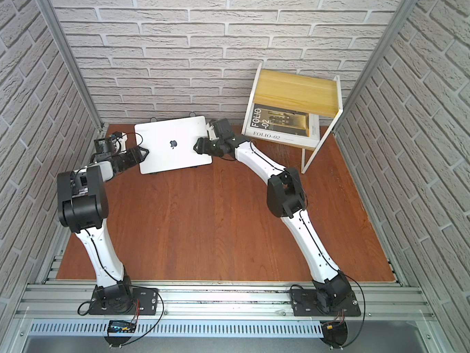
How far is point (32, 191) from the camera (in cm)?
78.8
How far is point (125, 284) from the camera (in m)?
0.673
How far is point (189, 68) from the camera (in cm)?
102.7
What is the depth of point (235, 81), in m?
1.075
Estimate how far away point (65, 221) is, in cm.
54.7
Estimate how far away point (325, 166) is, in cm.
108.6
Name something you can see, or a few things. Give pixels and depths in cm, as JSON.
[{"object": "Folio-02 book", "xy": [266, 122], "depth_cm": 96.6}]
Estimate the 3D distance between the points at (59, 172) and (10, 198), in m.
0.252
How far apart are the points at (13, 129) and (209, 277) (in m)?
0.736
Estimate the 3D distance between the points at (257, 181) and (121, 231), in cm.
56.0
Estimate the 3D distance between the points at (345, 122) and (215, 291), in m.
0.955
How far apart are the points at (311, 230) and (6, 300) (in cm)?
87.7
